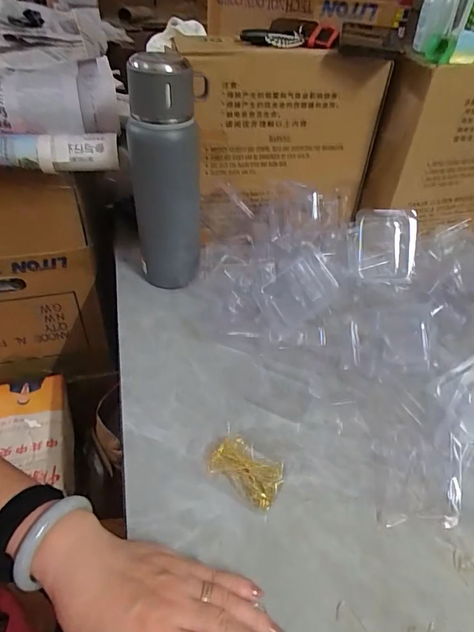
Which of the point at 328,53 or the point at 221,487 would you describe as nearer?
the point at 221,487

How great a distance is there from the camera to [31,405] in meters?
0.742

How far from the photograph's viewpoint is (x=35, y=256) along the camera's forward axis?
651 mm

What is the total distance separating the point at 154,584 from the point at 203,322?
0.990ft

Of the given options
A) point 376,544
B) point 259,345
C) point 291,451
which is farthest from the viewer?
point 259,345

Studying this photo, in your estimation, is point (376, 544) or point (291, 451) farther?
point (291, 451)

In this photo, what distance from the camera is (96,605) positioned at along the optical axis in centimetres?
26.1

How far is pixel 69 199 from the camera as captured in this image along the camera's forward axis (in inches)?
23.94

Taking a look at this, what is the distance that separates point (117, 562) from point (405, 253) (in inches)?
18.04

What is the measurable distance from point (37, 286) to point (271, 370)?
45.1cm

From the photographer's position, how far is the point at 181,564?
302mm

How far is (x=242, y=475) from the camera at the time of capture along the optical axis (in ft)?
1.226

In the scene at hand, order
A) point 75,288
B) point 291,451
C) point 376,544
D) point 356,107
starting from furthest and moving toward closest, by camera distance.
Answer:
point 75,288 → point 356,107 → point 291,451 → point 376,544

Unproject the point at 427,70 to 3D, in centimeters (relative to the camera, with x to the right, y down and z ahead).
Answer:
(23.6, -30.4, 50.2)

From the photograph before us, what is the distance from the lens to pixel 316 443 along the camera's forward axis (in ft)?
1.348

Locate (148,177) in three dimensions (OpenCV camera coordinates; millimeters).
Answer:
(-111, -175, 511)

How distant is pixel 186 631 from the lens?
0.262m

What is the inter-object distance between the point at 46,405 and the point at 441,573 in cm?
66.3

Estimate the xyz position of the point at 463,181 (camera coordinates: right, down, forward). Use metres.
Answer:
(0.347, -0.207, 0.622)

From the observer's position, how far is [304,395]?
0.452 metres

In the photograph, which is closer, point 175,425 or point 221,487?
point 221,487

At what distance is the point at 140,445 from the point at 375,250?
398mm

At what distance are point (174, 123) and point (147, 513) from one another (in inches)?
15.37
